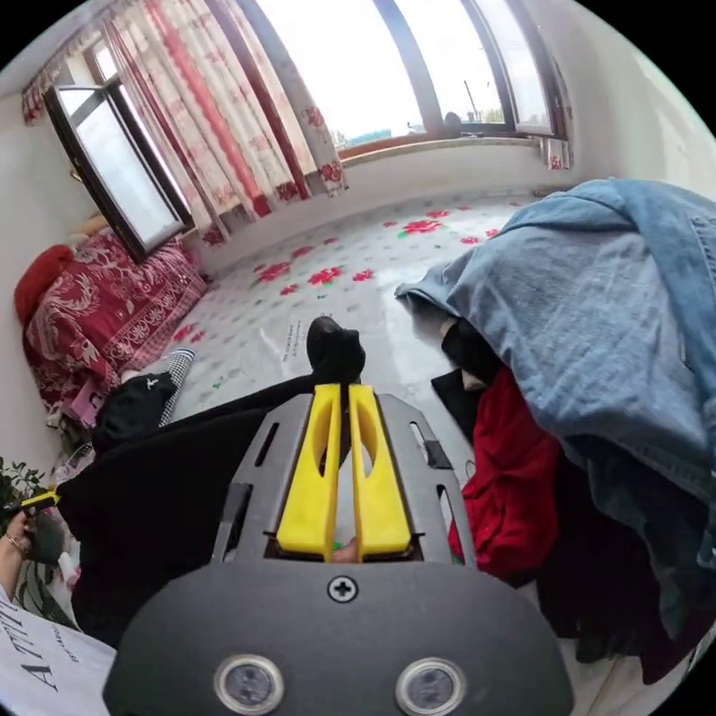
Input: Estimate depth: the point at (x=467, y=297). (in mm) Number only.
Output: 365
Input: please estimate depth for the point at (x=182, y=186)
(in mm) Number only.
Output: 1041
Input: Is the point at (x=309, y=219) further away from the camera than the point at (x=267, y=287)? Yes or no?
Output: Yes.
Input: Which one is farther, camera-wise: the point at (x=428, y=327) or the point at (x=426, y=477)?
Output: point at (x=428, y=327)
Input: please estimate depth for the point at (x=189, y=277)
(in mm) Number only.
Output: 1274
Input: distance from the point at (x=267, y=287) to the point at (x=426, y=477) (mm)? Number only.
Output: 1160
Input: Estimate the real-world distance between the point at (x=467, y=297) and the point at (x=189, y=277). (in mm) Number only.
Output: 1519
